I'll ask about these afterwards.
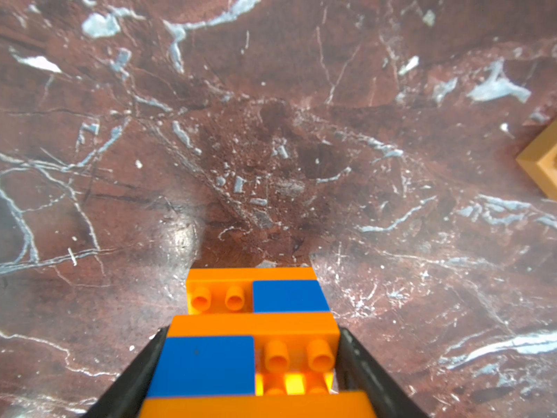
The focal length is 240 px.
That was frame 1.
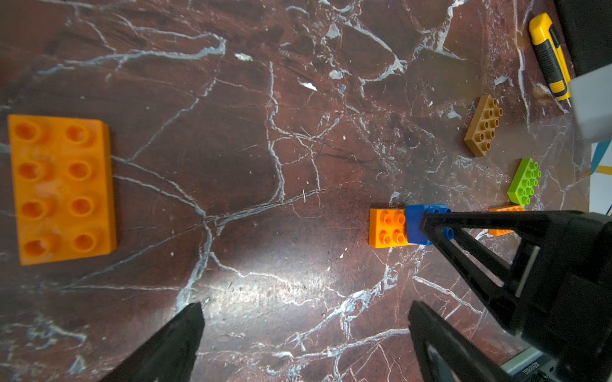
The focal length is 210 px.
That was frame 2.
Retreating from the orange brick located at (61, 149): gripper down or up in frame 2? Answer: Down
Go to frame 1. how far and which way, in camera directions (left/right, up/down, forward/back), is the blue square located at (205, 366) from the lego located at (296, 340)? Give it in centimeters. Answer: Left 2.9 centimetres, down 0.1 centimetres and back 1.1 centimetres
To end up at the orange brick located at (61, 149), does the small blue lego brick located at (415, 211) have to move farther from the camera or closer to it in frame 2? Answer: Closer
